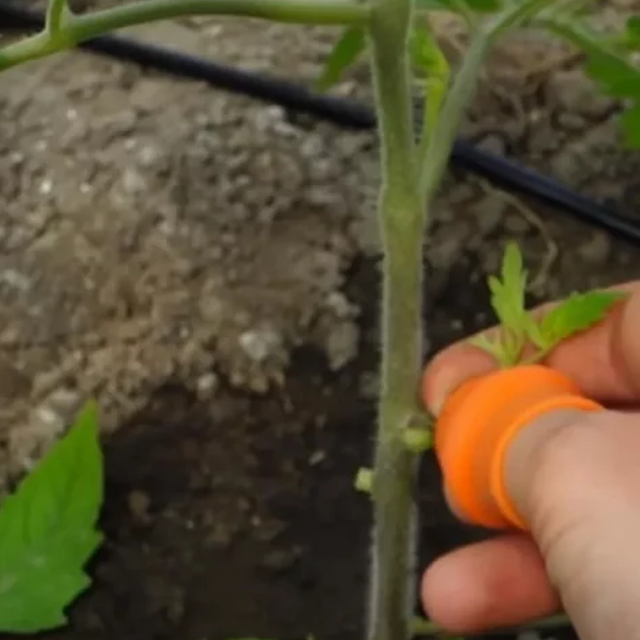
From the camera's viewpoint, the farther of the point at (578, 538) and the point at (564, 162) is the point at (564, 162).
Of the point at (535, 441) and the point at (323, 218), nearest the camera position is the point at (535, 441).
The actual distance between the orange plastic tool at (493, 435) and the point at (578, 538) is close to 23 mm.
The distance from the camera to the orange plastic tool at (493, 435) is 353 mm.
The point at (535, 441) lies at a distance from the point at (323, 218) of about 147 mm.
